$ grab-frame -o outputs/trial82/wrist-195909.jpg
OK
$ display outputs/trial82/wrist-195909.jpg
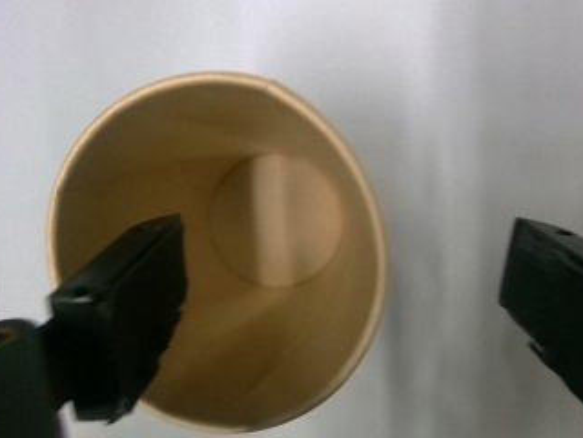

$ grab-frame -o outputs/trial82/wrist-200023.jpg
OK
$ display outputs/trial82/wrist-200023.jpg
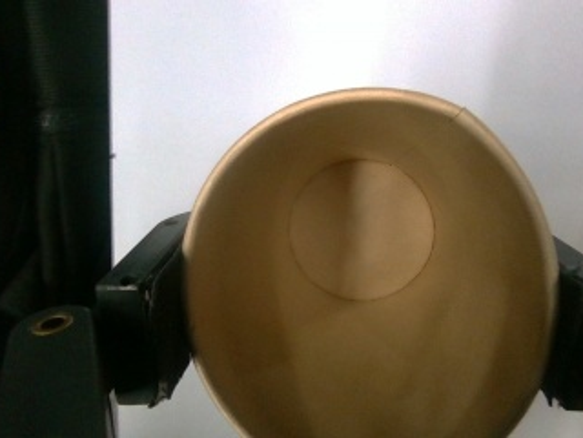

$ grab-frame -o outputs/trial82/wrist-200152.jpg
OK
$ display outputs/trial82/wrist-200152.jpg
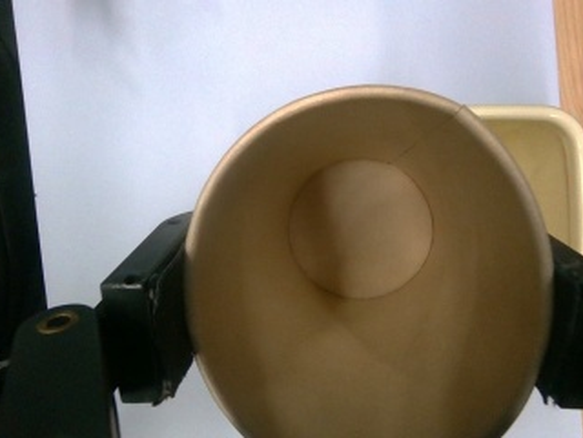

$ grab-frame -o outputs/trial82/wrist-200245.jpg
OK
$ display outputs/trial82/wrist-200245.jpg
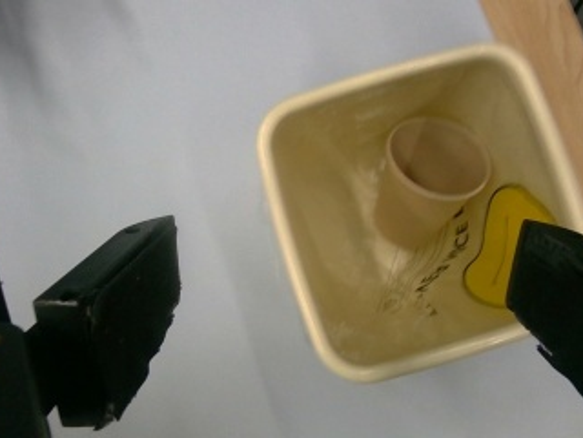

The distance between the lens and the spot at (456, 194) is 29.6 cm.
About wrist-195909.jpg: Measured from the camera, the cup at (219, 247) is 16.2 cm away.
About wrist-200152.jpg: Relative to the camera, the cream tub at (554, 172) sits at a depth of 24.1 cm.
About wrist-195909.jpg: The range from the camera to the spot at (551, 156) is 14.4 cm.
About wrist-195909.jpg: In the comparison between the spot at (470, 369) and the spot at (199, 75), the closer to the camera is the spot at (199, 75).
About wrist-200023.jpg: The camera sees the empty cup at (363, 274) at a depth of 14.2 cm.
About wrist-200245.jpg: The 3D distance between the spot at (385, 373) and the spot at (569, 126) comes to 32.5 cm.
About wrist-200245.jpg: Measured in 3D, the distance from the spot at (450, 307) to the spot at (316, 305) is 9.9 cm.
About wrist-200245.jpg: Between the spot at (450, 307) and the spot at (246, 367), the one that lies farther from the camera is the spot at (246, 367).
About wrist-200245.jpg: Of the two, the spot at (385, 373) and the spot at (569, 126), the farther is the spot at (569, 126).
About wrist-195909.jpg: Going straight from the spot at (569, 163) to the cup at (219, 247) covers 13.8 cm.
